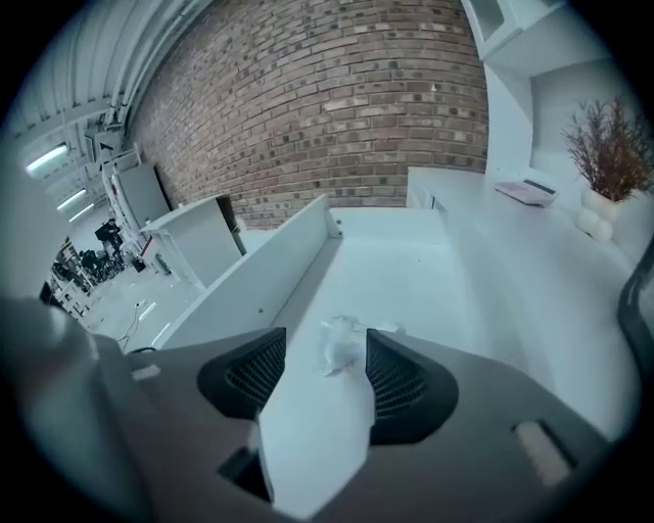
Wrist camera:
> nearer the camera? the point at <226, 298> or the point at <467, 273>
The point at <226, 298>
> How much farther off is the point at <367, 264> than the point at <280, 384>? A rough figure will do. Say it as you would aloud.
Sixteen centimetres
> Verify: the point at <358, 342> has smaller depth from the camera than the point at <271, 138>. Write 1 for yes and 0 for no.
1
